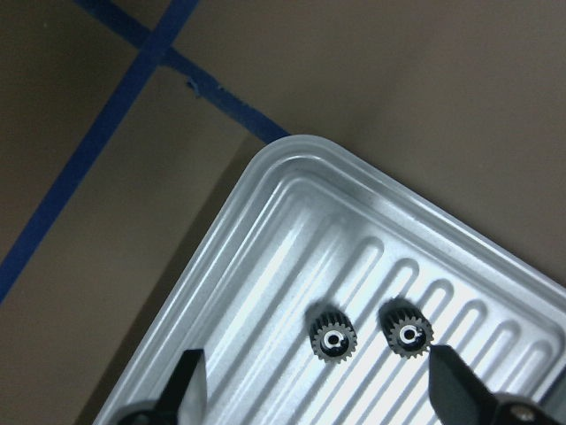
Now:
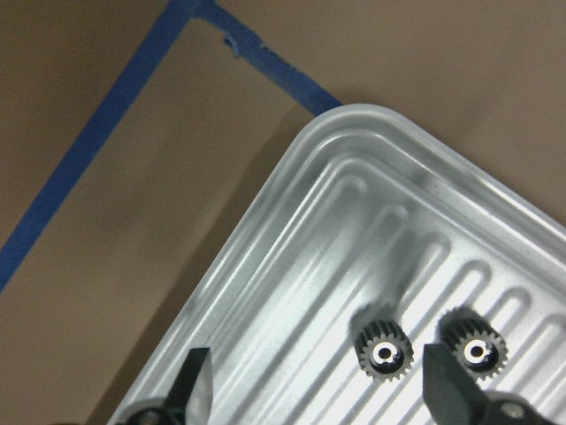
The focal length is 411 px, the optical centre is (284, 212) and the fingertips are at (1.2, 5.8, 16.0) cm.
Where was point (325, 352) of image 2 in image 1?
[285, 341]
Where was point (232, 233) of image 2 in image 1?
[200, 244]
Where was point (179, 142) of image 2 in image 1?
[153, 169]
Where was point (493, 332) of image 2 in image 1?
[420, 317]
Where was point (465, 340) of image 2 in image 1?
[398, 325]
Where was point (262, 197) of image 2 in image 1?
[224, 213]
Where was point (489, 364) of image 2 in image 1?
[419, 344]
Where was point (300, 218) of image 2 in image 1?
[257, 229]
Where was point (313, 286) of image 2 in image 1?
[272, 286]
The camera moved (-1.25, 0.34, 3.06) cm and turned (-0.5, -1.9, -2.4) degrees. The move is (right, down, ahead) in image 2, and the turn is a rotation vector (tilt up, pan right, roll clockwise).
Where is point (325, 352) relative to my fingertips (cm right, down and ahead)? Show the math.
Same point in image 1: (285, 341)
Lens distortion: small
With the camera's turn undone = (285, 341) rotated by (0.5, 1.9, 2.4) degrees = (293, 337)
Shift in x = 293 - 325 = -32 px
Pixels from centre = 293 - 284 = 9 px
Depth = (focal length * move right - pixels from centre * move ahead) / shift = (411 * (-1.25) - 9 * 3.06) / (-32) = (-513.75 - 27.54) / (-32) = -541.29 / (-32) = 16.9 cm
Right of the camera = (x - centre x) * depth / focal length = (325 - 284) * 16.9 / 411 = 1.7 cm
Down from the camera = (y - centre y) * depth / focal length = (352 - 212) * 16.9 / 411 = 5.8 cm
Offset = (right, down, depth) - fingertips = (1.7, 5.8, 16.9) - (1.2, 5.8, 16.0) = (0.5, 0.0, 0.9) cm
If I closed now, would that point be between the fingertips? maybe
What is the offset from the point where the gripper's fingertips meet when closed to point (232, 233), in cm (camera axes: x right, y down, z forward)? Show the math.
Same point in image 1: (200, 244)
Lens distortion: small
With the camera's turn undone = (200, 244) rotated by (0.5, 1.9, 2.4) degrees = (213, 237)
Shift in x = 213 - 232 = -19 px
Pixels from centre = 213 - 284 = -71 px
Depth = (focal length * move right - pixels from centre * move ahead) / shift = (411 * (-1.25) - (-71) * 3.06) / (-19) = (-513.75 - (-217.26)) / (-19) = -296.49 / (-19) = 15.6 cm
Right of the camera = (x - centre x) * depth / focal length = (232 - 284) * 15.6 / 411 = -2.0 cm
Down from the camera = (y - centre y) * depth / focal length = (233 - 212) * 15.6 / 411 = 0.8 cm
Offset = (right, down, depth) - fingertips = (-2.0, 0.8, 15.6) - (1.2, 5.8, 16.0) = (-3.2, -5.0, -0.4) cm
If I closed now, would that point be between the fingertips? no
